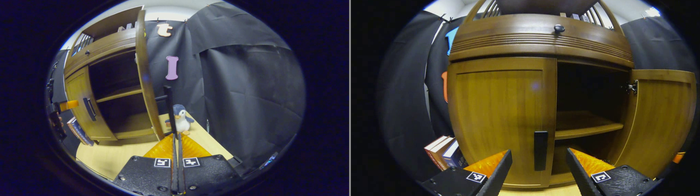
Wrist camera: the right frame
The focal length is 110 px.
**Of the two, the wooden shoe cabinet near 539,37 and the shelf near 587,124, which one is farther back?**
I'd go with the shelf.

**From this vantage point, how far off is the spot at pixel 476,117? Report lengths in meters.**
The depth is 0.252 m.

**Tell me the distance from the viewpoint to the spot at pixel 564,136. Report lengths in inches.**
10.5 in.

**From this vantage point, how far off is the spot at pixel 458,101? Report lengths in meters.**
The depth is 0.243 m.

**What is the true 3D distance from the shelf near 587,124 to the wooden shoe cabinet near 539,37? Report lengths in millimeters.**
About 343 mm apart.

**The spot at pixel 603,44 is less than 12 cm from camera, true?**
no

